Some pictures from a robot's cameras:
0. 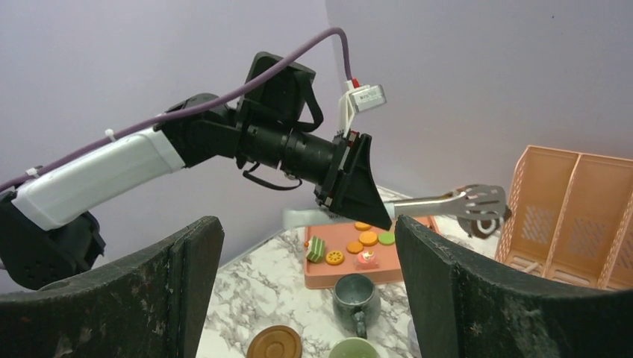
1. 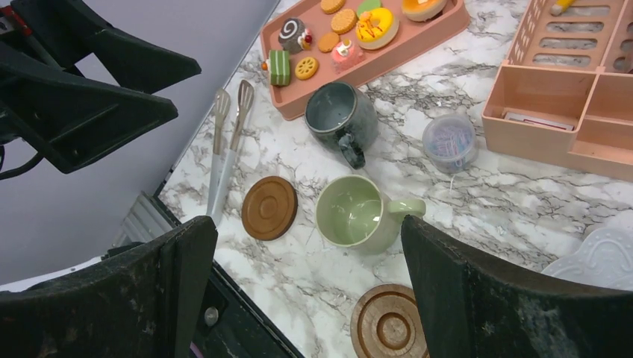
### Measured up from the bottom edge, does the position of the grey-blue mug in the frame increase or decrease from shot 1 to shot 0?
decrease

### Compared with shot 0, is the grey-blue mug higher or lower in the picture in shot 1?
higher

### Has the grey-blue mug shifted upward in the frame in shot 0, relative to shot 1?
no

